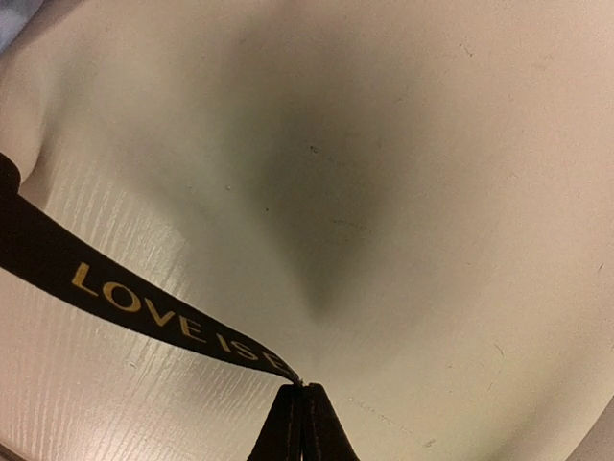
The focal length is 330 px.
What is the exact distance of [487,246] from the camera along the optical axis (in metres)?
0.126

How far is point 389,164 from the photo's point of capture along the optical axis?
11.2 centimetres

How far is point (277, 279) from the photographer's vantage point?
0.114 meters

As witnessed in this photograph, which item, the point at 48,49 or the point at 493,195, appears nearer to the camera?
the point at 48,49

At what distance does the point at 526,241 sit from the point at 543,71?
0.083 meters

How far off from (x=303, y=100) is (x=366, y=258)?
0.059 m

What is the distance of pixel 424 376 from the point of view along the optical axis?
13.3cm

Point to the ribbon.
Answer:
(144,307)

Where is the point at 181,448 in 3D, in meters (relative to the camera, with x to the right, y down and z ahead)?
(-0.054, 0.099, 0.122)

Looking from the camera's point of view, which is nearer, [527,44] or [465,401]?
[527,44]

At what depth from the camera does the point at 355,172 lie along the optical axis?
0.364 ft

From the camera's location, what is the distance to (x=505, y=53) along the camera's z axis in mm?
111

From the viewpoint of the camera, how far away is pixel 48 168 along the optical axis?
0.093 meters

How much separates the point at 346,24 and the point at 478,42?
0.059 meters

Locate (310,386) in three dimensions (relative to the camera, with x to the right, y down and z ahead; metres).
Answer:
(0.003, 0.044, 0.087)

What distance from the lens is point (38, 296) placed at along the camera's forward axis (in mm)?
100

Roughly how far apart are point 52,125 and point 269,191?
83 millimetres
